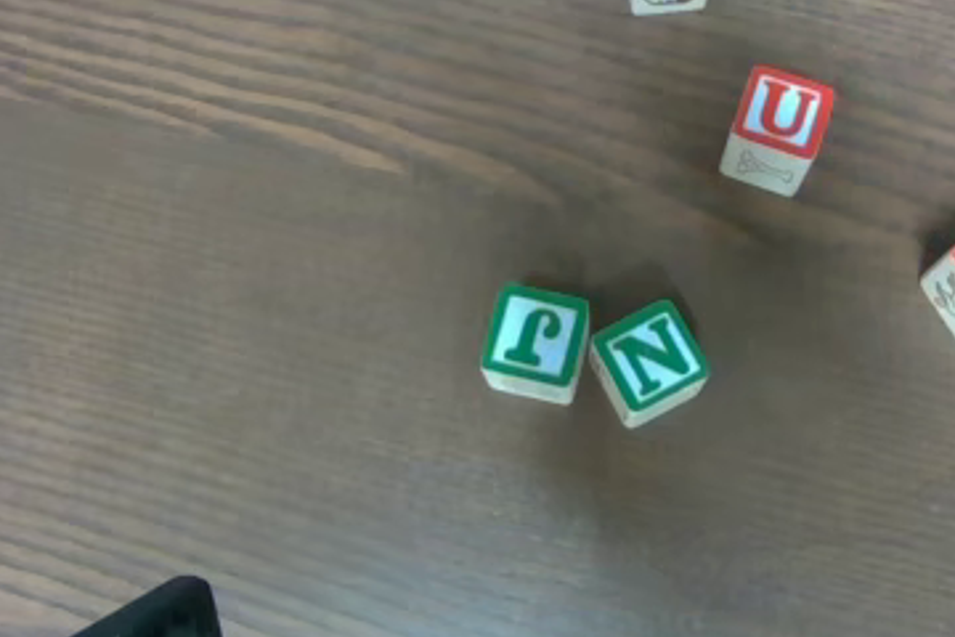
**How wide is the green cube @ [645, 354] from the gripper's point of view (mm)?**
32 mm

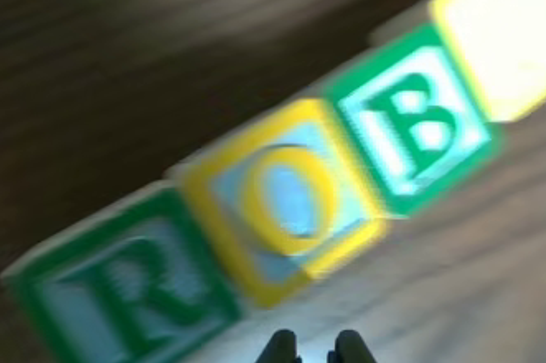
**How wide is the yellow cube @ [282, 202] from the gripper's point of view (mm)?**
31 mm

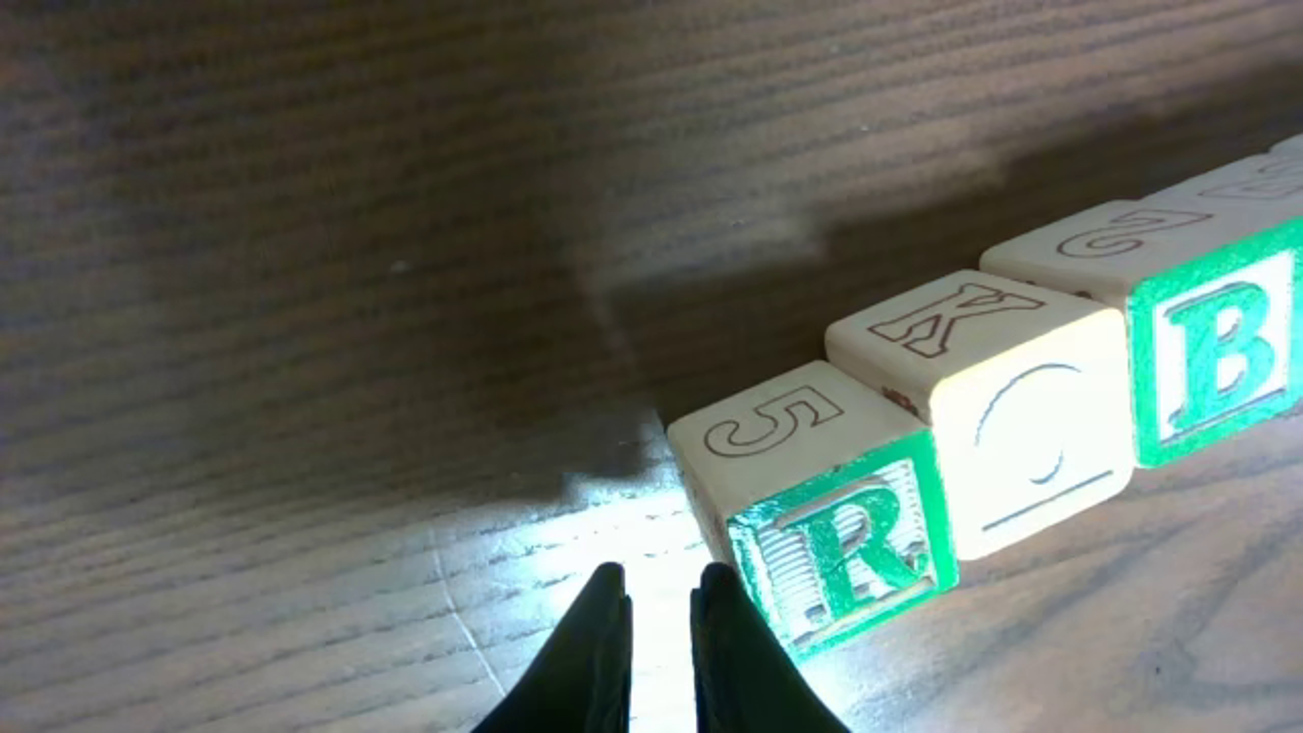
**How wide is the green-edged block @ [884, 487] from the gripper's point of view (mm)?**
28 mm

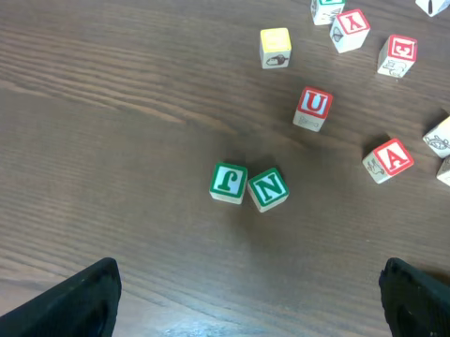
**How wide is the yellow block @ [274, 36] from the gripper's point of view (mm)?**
29 mm

